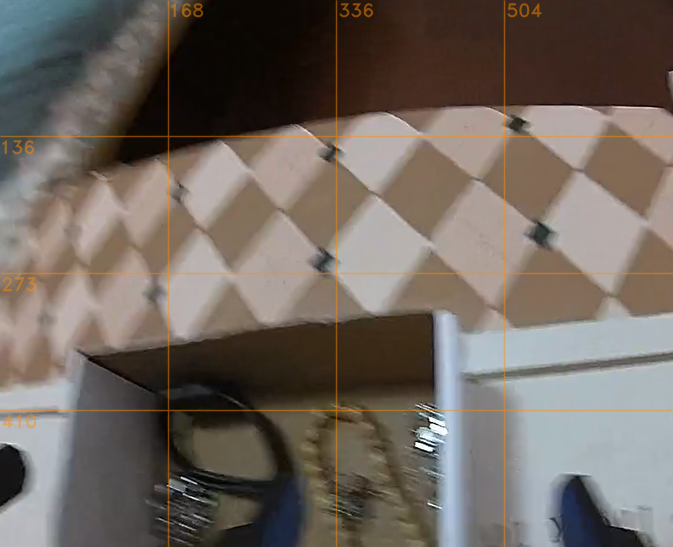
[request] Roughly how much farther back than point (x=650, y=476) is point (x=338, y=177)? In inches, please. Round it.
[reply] 6 in
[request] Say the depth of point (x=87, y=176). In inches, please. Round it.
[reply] 22 in
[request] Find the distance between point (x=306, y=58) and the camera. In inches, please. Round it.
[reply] 47 in
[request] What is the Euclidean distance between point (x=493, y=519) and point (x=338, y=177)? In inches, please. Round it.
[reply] 9 in
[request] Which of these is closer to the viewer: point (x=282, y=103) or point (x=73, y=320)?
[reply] point (x=73, y=320)
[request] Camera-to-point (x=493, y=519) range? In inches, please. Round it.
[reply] 7 in
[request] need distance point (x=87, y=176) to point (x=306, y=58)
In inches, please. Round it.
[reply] 31 in
